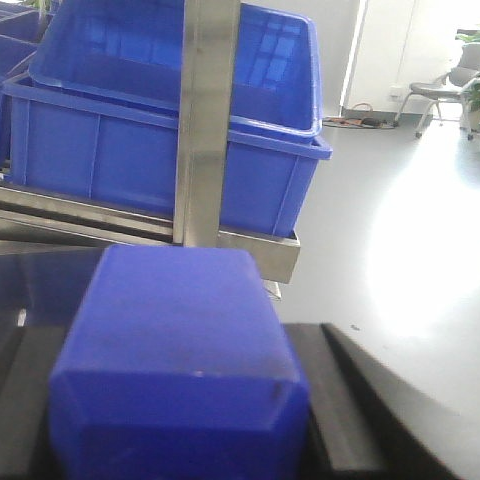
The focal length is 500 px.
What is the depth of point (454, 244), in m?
2.558
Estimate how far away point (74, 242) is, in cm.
71.8
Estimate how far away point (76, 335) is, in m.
0.085
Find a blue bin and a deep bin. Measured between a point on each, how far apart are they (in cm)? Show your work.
Blue bin: pixel (178, 382), depth ≈ 7.5 cm
Deep bin: pixel (76, 145), depth ≈ 70.8 cm
Gap across the image ≈ 19.1 cm
Depth gap = 70.8 - 7.5 = 63.3 cm
Distance = √(gap across the image² + depth gap²) = √(19.1² + 63.3²) = 66.1 cm
